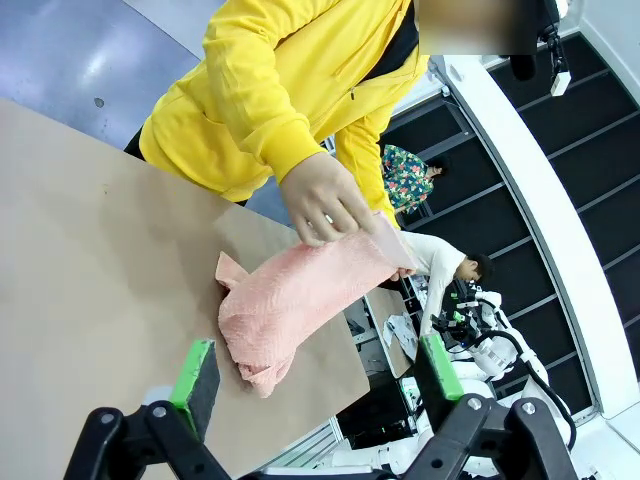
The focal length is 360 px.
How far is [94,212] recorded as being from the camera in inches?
19.02

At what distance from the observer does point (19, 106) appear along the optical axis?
38.5cm

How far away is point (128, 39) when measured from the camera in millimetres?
2189

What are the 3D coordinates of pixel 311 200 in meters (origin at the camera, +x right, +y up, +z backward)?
(-0.011, 0.065, -0.513)

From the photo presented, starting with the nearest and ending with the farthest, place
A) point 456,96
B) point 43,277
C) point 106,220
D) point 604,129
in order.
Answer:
point 43,277 < point 106,220 < point 604,129 < point 456,96

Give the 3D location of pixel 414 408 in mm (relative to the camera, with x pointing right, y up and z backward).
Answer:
(578, -990, -2006)

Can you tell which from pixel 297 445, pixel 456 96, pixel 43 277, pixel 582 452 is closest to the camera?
pixel 43 277

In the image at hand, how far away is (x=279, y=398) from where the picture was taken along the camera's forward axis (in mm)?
714

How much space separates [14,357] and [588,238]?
5106 mm

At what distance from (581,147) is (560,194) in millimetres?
771

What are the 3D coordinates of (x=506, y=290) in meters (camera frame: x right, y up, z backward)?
(2.491, -0.594, -4.374)

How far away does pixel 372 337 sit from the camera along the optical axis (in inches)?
84.55

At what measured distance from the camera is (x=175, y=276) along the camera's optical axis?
23.75 inches

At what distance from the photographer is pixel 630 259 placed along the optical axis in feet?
11.161

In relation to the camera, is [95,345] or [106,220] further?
[106,220]

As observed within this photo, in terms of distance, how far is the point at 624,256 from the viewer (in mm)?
3448

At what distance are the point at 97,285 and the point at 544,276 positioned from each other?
4989 mm

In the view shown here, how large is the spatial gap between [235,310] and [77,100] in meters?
1.783

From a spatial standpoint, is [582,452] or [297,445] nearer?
[297,445]

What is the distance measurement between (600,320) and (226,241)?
4.689 m

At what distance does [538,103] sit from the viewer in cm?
419.1

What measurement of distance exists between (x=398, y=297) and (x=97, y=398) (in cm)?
257.9
